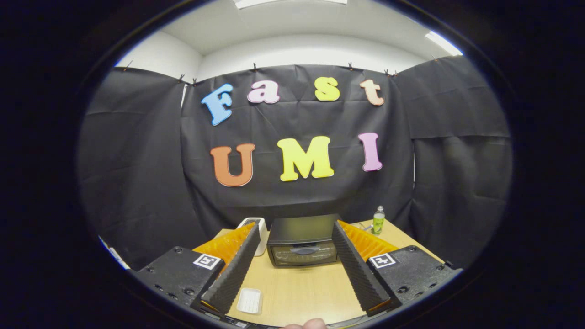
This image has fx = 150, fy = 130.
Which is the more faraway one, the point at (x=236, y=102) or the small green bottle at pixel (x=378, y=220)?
The point at (x=236, y=102).
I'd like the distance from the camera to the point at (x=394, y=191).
96.5 cm.
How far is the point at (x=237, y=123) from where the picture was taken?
92.4 cm.
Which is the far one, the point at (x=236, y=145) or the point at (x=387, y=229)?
The point at (x=236, y=145).
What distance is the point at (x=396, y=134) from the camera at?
96.1 cm.
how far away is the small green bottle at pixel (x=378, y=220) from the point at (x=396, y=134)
79.8 cm.
